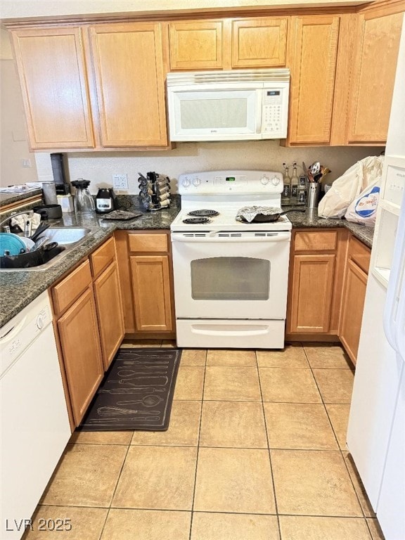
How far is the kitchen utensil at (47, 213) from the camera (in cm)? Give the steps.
Opposite edges: (33, 211), (62, 210)
Real size ≈ 19.5 cm
Size in the image = √((62 − 33)² + (211 − 210)²) = 29 px
Focal length ≈ 360 px
Depth = focal length × real size ÷ size in the image = 360 × 19.5 ÷ 29 = 242.1 cm
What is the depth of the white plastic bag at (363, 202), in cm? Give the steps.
Opposite edges: (378, 177), (368, 226)
Real size ≈ 29.6 cm
Size in the image = √((378 − 368)² + (226 − 177)²) = 50 px
Depth = focal length × real size ÷ size in the image = 360 × 29.6 ÷ 50 = 213.1 cm
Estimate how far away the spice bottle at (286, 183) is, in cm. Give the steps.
Opposite edges: (287, 164), (286, 204)
Real size ≈ 30.1 cm
Size in the image = √((287 − 286)² + (204 − 164)²) = 40 px
Depth = focal length × real size ÷ size in the image = 360 × 30.1 ÷ 40 = 270.9 cm
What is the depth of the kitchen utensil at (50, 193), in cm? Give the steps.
Opposite edges: (48, 181), (51, 205)
Real size ≈ 17.4 cm
Size in the image = √((51 − 48)² + (205 − 181)²) = 24 px
Depth = focal length × real size ÷ size in the image = 360 × 17.4 ÷ 24 = 261.0 cm
